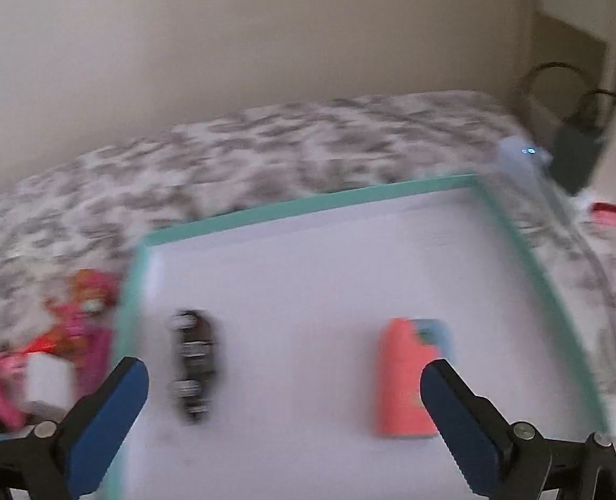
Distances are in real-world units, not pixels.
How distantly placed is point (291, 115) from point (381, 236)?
0.242 meters

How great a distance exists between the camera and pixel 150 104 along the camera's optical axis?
0.459 m

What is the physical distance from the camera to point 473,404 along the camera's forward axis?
7.2 centimetres

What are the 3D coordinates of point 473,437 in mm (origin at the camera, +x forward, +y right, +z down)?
(66, 43, 47)

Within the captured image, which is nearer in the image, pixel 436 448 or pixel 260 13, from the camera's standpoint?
pixel 436 448

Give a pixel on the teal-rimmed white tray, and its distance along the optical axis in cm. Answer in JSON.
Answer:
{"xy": [308, 203], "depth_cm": 25.4}

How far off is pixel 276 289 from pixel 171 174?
0.222m

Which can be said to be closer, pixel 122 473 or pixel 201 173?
pixel 122 473

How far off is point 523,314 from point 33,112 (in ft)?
2.527

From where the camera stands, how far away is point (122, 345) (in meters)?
0.186

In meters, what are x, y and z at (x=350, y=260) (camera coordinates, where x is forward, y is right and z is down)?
(0.243, 0.032, 0.007)

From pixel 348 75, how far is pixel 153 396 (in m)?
0.485

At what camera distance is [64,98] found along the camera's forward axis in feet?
1.369

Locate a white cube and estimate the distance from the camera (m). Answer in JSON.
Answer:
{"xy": [47, 382], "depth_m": 0.165}

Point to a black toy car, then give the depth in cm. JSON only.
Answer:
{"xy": [196, 363], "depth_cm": 17.1}

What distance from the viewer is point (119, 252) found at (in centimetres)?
28.5

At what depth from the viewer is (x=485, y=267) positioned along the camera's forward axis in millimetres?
223

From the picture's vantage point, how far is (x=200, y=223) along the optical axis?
25.0 cm

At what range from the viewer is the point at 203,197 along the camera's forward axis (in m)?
0.308

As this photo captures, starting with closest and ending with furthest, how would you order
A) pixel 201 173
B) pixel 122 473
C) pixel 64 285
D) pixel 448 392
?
1. pixel 448 392
2. pixel 122 473
3. pixel 64 285
4. pixel 201 173
